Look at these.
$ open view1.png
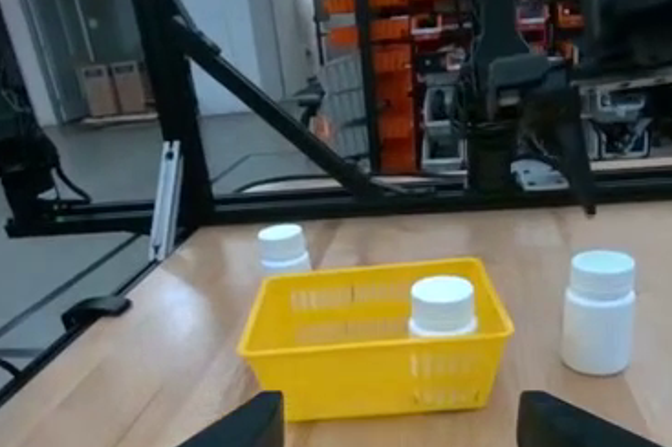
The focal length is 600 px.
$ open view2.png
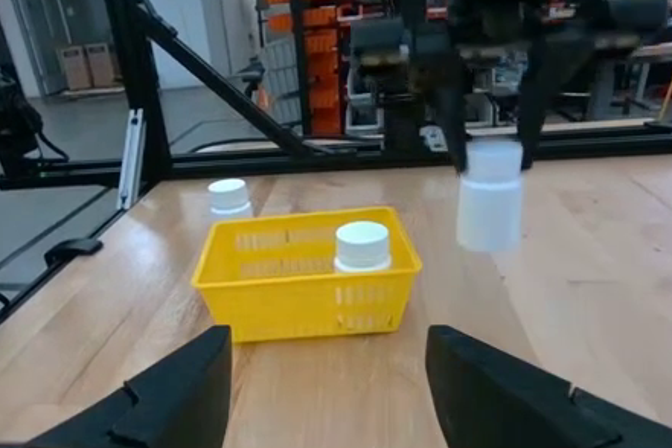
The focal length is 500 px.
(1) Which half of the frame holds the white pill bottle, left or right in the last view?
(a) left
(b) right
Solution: (b)
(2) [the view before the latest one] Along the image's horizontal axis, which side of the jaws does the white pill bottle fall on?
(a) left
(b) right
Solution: (b)
